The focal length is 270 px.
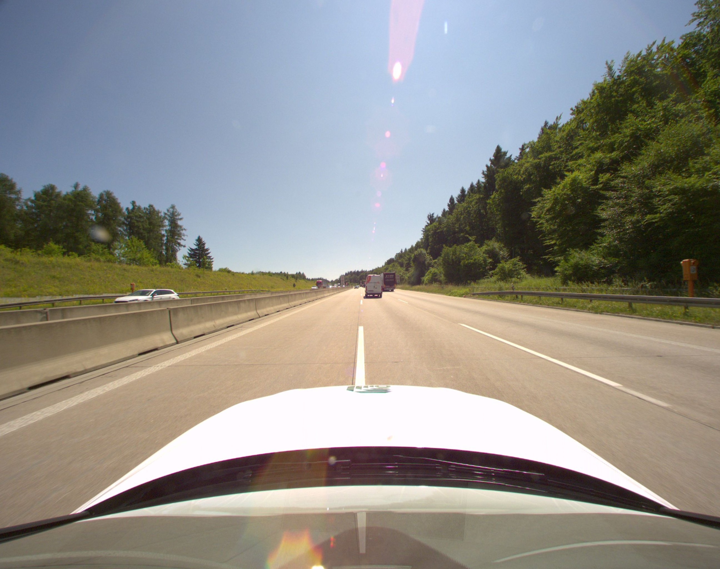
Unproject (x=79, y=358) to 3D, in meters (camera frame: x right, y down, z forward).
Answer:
(-5.31, 1.39, 5.01)

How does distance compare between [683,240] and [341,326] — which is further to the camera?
[683,240]

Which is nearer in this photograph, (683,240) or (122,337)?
(122,337)

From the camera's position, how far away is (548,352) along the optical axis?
573cm

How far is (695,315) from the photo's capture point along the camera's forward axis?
9.21m

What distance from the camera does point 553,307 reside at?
50.1 ft

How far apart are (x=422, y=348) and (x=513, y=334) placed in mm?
3294

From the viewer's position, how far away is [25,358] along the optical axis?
14.0 ft

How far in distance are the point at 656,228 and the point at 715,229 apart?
3124 millimetres

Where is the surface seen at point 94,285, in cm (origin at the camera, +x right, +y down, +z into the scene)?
(-3124, 33, 3108)

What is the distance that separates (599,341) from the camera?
6.69 m

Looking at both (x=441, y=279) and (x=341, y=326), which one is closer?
(x=341, y=326)

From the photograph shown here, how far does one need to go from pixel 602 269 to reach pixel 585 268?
1.24 m

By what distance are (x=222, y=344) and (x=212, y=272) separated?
64823mm

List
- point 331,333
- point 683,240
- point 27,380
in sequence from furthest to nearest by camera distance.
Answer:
1. point 683,240
2. point 331,333
3. point 27,380

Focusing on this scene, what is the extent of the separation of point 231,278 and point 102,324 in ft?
226

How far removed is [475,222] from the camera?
250ft

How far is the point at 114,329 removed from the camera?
5807 mm

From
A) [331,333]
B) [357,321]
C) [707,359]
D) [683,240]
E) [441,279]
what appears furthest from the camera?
[441,279]

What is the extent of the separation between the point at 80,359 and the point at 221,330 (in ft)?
15.2

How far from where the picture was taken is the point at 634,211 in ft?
52.1

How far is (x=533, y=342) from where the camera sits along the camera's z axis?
21.7 feet

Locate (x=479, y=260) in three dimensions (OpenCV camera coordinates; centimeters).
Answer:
(1629, -316, 3831)
